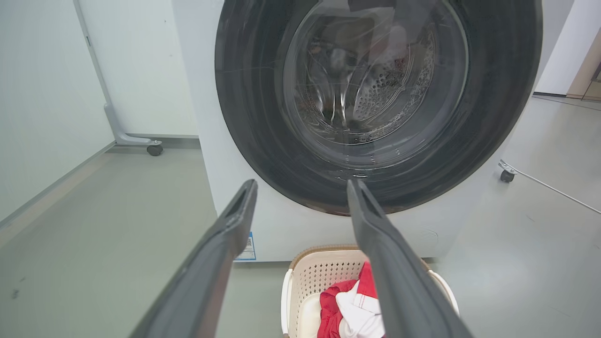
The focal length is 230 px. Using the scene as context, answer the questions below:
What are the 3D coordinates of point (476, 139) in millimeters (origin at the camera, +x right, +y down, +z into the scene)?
(307, -69, 398)

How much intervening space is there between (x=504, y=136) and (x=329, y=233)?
0.383m

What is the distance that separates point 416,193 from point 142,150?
119.5cm

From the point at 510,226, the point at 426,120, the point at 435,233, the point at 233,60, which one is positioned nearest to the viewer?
the point at 233,60

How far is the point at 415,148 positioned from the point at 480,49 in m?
0.178

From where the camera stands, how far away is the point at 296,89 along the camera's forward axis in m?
0.384

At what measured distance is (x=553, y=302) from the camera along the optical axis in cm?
56.1

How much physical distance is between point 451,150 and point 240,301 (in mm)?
553

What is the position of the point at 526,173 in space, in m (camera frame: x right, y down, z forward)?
(1.101, -0.022, 1.086)

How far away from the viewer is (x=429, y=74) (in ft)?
1.254

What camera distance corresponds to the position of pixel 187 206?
0.785 meters

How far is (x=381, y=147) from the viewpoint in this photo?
448 mm

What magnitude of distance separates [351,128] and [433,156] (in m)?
0.161

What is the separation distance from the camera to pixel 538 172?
110.7 cm

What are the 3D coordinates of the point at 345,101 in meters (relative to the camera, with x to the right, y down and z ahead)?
(0.078, -0.141, 0.418)

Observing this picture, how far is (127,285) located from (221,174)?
39.8 centimetres

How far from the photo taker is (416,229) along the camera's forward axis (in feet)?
1.811

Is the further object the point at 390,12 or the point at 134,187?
the point at 134,187

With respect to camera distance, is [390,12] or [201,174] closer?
[390,12]

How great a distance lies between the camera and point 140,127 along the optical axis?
3.342 feet

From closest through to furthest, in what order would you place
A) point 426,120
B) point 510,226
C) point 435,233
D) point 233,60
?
point 233,60 → point 426,120 → point 435,233 → point 510,226

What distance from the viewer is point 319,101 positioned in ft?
1.353
